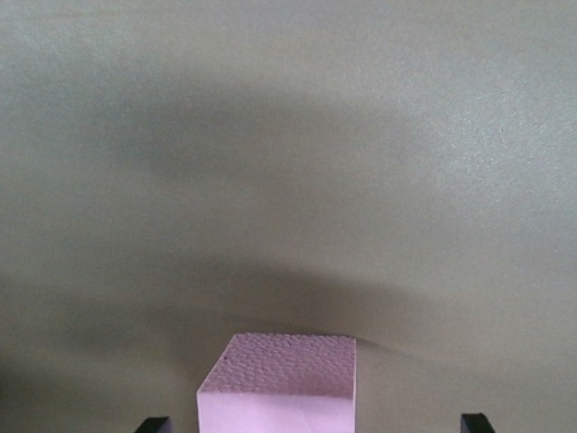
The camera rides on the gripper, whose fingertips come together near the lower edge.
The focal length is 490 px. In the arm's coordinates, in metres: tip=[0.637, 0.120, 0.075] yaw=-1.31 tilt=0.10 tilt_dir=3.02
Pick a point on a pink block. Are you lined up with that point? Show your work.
Pink block: pixel (278, 393)
Where the gripper would land: (324, 379)
Error right in the picture ≈ -0.017 m
Error up in the picture ≈ -0.002 m
Picture right, in the arm's axes = (cos(yaw), sin(yaw)) = (cos(-1.31), sin(-1.31)) = (0.258, -0.966)
Picture up, in the arm's axes = (-sin(yaw), cos(yaw)) = (0.966, 0.258)
Move = error right × picture right + error up × picture up = -0.017 × (0.258, -0.966) + (-0.002) × (0.966, 0.258) = (-0.006, 0.016) m
Target = tip + move = (0.637, 0.120) + (-0.006, 0.016) = (0.631, 0.136) m
Distance to move = √((-0.006)² + 0.016²) = 0.017 m
Lined up (within 0.02 m)? 0.017 < 0.02, so yes
